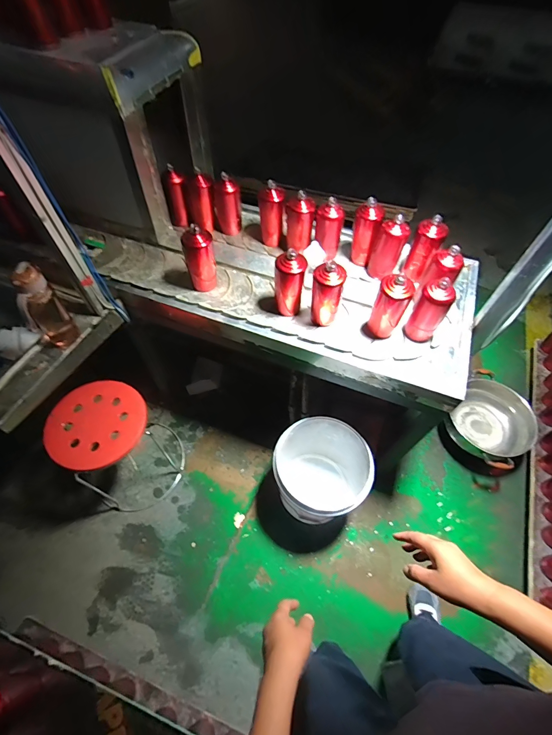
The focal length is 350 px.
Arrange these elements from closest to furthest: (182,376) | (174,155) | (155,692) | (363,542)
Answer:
(155,692)
(174,155)
(363,542)
(182,376)

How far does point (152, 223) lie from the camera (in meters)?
1.12

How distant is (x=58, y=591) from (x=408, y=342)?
1.50 metres

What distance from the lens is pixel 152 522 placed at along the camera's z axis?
138.0cm

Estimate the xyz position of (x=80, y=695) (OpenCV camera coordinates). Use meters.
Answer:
(-0.487, 0.815, 0.869)

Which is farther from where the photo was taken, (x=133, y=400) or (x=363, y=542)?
(x=363, y=542)

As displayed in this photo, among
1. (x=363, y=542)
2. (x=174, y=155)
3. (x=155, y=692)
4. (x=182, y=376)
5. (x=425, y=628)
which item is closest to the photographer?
(x=425, y=628)

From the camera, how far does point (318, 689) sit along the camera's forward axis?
2.171ft

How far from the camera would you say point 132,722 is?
0.85 m

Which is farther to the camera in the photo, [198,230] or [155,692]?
[155,692]

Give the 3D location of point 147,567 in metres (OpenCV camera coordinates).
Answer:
(-0.479, 0.745, 1.299)

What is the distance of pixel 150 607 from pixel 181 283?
44.04 inches

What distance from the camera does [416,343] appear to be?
0.98m

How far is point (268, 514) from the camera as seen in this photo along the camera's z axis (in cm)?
137.9

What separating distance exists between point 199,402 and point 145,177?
3.159 feet

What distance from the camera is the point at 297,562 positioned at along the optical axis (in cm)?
130.5

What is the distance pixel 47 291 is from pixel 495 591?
41.02 inches

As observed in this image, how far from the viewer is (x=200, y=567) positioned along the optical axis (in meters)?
1.29

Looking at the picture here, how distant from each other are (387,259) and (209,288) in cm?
54.2

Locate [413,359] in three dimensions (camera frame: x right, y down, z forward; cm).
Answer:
(39.0, -2.3, 98.9)

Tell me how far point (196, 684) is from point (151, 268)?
1.34 m

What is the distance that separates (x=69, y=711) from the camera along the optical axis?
2.821ft

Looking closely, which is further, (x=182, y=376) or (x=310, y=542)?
(x=182, y=376)
